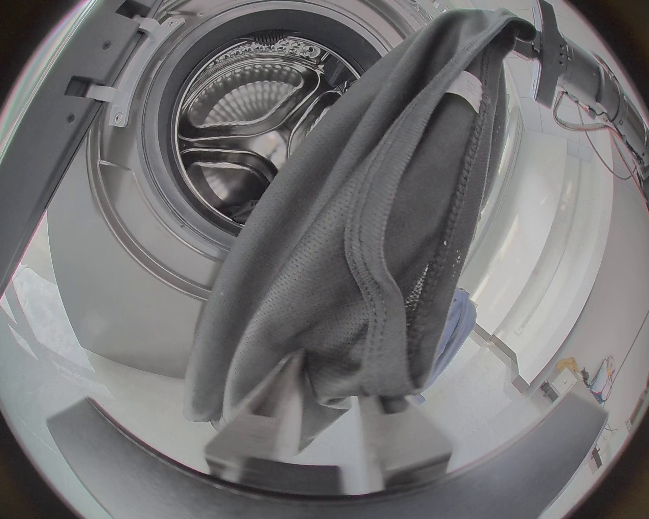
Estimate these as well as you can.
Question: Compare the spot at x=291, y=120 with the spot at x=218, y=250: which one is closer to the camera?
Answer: spot at x=218, y=250

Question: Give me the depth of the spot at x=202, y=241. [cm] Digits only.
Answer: 16.6

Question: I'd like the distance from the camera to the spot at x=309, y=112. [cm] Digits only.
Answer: 36.2

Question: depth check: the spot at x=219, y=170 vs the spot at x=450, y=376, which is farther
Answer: spot at x=450, y=376

